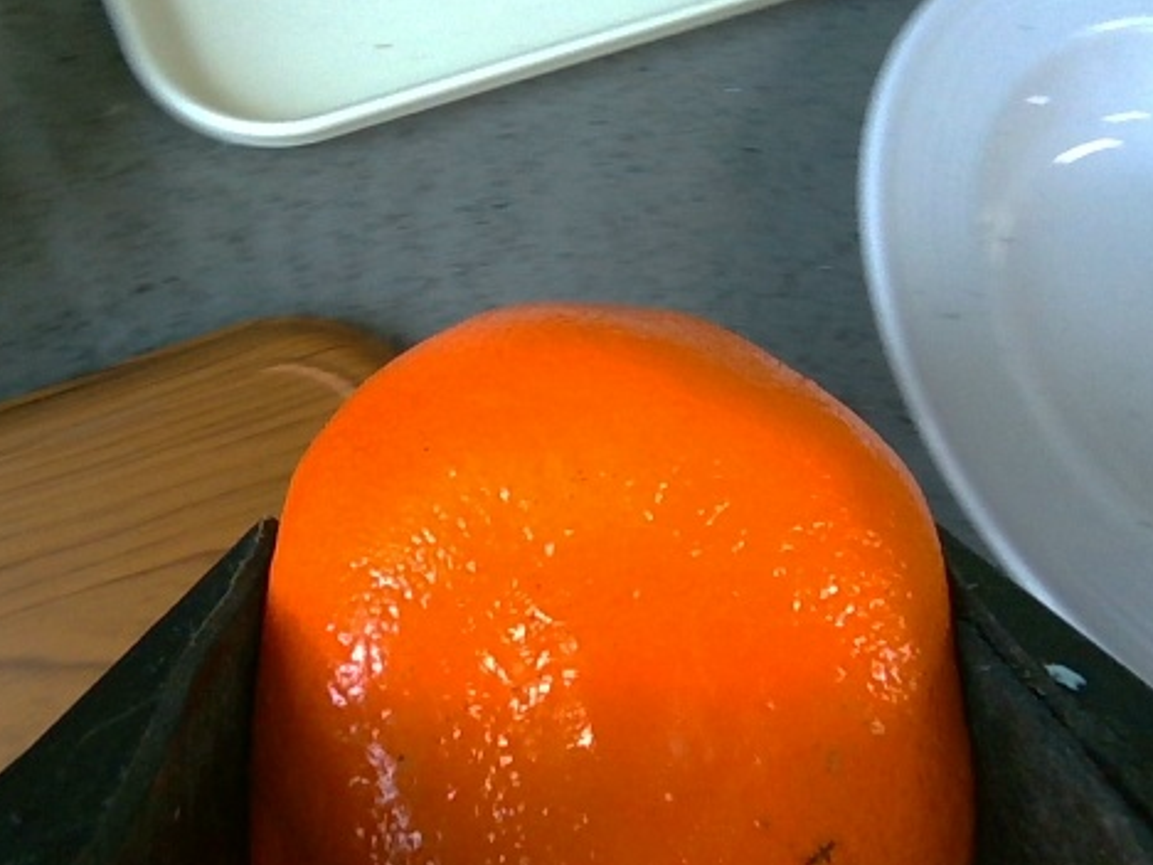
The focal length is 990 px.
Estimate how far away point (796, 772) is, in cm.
7.7
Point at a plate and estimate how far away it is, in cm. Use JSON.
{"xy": [1072, 144], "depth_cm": 25.2}
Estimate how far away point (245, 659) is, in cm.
8.1
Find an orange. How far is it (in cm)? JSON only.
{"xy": [607, 651], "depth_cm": 7.9}
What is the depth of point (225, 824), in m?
0.080
